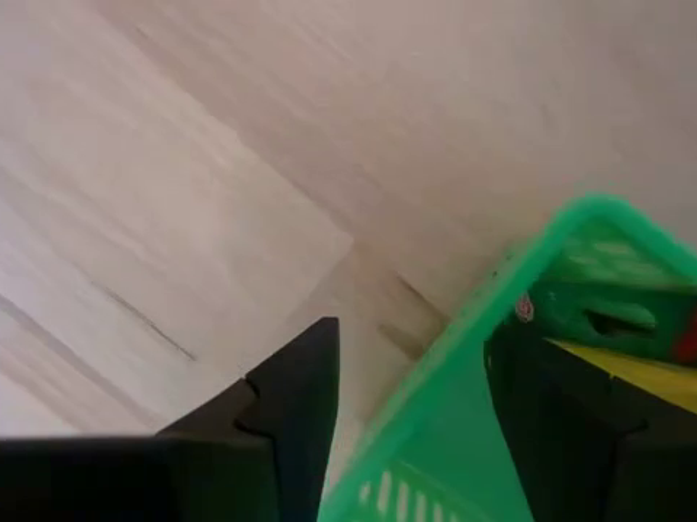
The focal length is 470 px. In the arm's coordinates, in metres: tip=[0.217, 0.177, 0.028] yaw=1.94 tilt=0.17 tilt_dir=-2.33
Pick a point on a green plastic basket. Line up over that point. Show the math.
Green plastic basket: at (429, 473)
Going straight down, the gripper lands at: (417, 289)
Gap right in the picture ≈ 0.007 m
Gap up in the picture ≈ -0.066 m
Picture right, in the arm's axes = (cos(yaw), sin(yaw)) = (cos(1.94), sin(1.94)) = (-0.361, 0.933)
Picture up, in the arm's axes = (-sin(yaw), cos(yaw)) = (-0.933, -0.361)
Move = gap right × picture right + gap up × picture up = 0.007 × (-0.361, 0.933) + (-0.066) × (-0.933, -0.361) = (0.059, 0.030) m
Target = tip + move = (0.217, 0.177) + (0.059, 0.030) = (0.276, 0.207) m
Distance to move = √(0.059² + 0.030²) = 0.066 m
Already lined up (within 0.02 m)? 0.066 ≥ 0.02, so no
